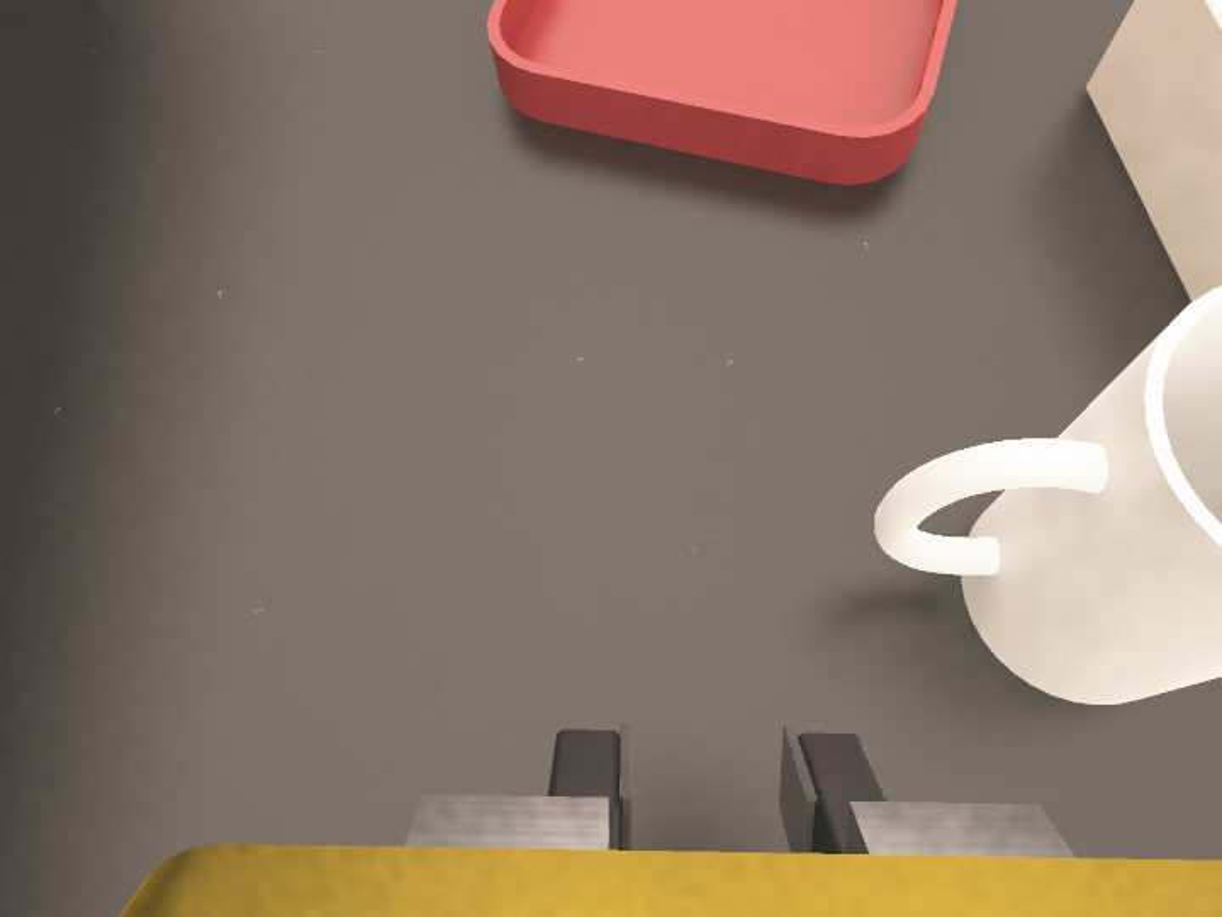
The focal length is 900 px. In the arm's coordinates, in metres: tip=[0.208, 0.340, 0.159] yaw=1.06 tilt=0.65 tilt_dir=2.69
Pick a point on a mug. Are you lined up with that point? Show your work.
Mug: at (1098, 551)
Going straight down, the gripper lands at: (685, 800)
Gap right in the image ≈ 0.085 m
Gap up in the image ≈ 0.048 m
Image right, in the arm's axes = (cos(yaw), sin(yaw)) = (cos(1.06), sin(1.06)) = (0.489, 0.872)
Image up, in the arm's axes = (-sin(yaw), cos(yaw)) = (-0.872, 0.489)
Move = gap right * image right + gap up * image up = 0.085 * (0.489, 0.872) + 0.048 * (-0.872, 0.489) = (0.000, 0.098) m
New position = tip + move = (0.208, 0.340) + (0.000, 0.098) = (0.208, 0.438) m
Distance to move = sqrt(0.000^2 + 0.098^2) = 0.098 m
Lined up (within 0.02 m)? 0.098 >= 0.02, so no
